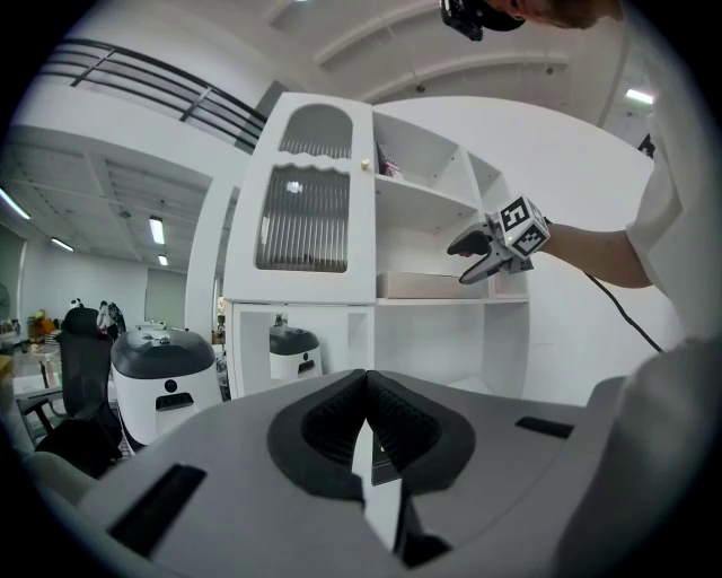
1. How much distance separates the camera from the spot at pixel 213,194?
A. 0.701 m
B. 1.139 m
C. 1.851 m
B.
2. Camera-to-spot at pixel 431,156 range?
A. 0.603 m
B. 0.152 m
C. 0.303 m
D. 0.076 m
A.
3. Of the spot at pixel 317,163 and the spot at pixel 292,329, which has the smaller depth?
A. the spot at pixel 317,163
B. the spot at pixel 292,329
A.
4. Report the depth value at the spot at pixel 352,300.
A. 0.330 m
B. 0.667 m
A.
